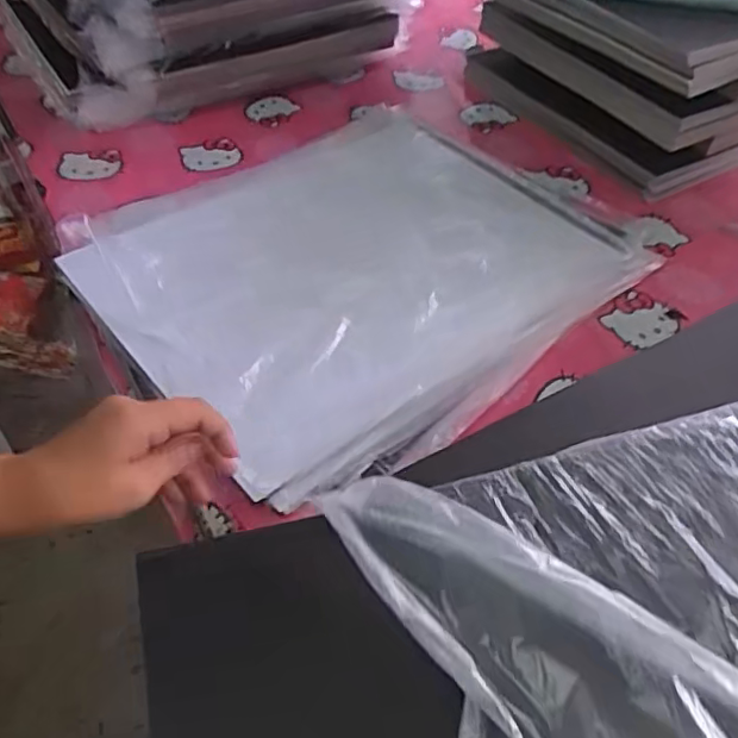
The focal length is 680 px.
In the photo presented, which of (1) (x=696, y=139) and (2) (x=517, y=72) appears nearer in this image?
(1) (x=696, y=139)

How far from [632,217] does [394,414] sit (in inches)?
17.41

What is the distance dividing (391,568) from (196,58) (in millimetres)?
796

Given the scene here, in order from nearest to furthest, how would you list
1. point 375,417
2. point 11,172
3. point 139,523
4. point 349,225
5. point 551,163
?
point 139,523, point 375,417, point 349,225, point 551,163, point 11,172

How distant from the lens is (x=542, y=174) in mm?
904

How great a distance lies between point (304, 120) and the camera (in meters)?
0.978

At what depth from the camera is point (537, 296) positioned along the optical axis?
2.352 feet

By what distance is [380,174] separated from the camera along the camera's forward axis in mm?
834

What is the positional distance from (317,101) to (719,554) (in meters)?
0.846

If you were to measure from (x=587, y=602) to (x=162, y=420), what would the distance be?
0.836 ft

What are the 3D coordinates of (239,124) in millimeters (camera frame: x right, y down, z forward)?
(-182, -346, 962)

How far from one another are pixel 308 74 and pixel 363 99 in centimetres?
8.9

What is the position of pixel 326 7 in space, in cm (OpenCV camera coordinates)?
(-5.8, -49.5, 93.4)

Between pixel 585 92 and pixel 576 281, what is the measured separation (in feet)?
1.120

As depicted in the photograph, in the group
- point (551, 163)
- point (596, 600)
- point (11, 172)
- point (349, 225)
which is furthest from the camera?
point (11, 172)

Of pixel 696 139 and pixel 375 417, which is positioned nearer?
pixel 375 417

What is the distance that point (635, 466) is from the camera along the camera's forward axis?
0.456m

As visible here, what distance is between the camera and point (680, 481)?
445 millimetres

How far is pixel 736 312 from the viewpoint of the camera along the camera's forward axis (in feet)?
1.899

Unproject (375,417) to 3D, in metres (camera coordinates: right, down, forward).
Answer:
(0.006, 0.043, 0.602)

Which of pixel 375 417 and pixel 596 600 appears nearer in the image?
pixel 596 600

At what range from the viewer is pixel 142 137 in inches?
36.22

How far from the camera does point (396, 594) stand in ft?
1.252
